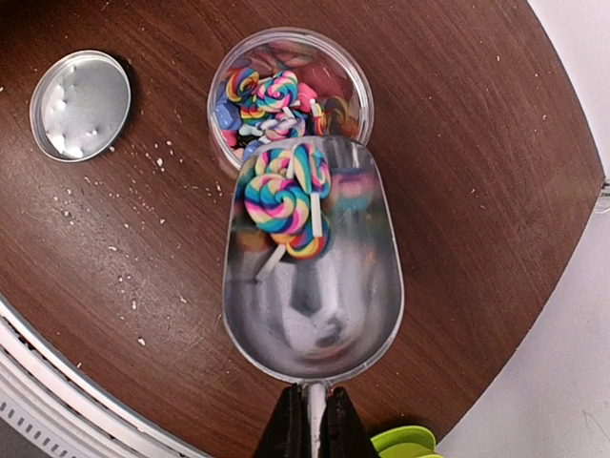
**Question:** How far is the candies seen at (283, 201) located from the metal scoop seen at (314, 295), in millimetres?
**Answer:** 36 millimetres

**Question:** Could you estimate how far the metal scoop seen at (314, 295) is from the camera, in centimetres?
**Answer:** 10.3 centimetres

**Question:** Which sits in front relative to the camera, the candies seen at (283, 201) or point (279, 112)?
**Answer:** the candies seen at (283, 201)

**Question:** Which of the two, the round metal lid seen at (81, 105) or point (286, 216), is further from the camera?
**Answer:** the round metal lid seen at (81, 105)

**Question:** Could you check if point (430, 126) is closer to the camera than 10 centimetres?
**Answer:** no

